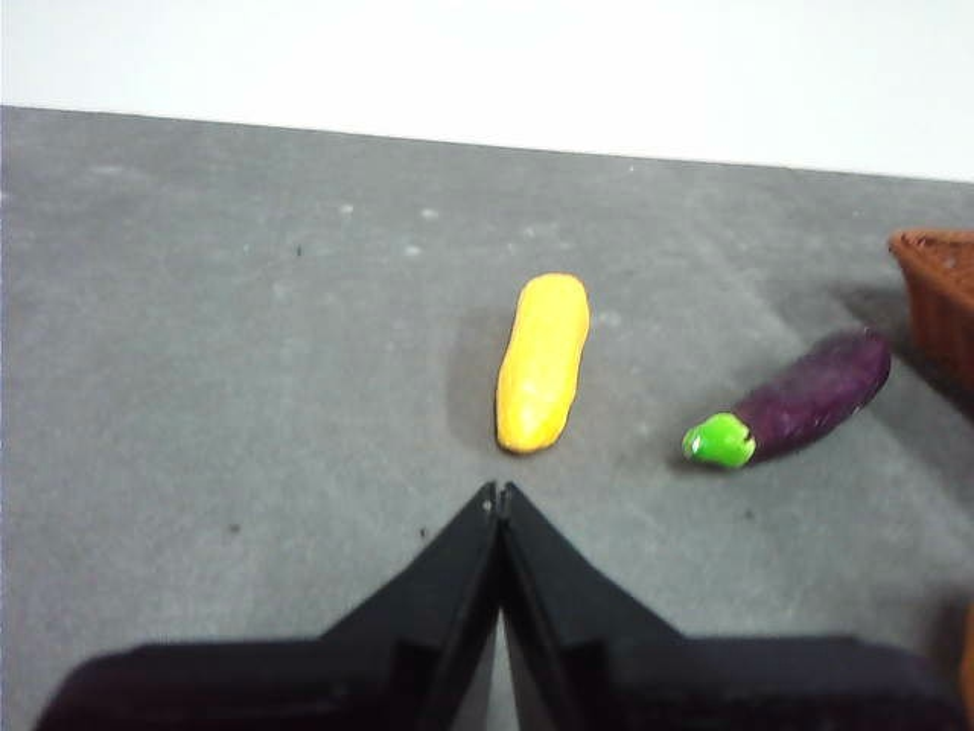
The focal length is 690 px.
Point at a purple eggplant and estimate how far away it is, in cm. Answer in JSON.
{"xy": [798, 399], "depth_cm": 33.8}
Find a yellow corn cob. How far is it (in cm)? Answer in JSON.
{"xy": [542, 361], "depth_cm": 32.9}
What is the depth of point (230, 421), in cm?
31.6
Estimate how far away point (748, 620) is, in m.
0.262
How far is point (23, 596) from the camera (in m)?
0.230
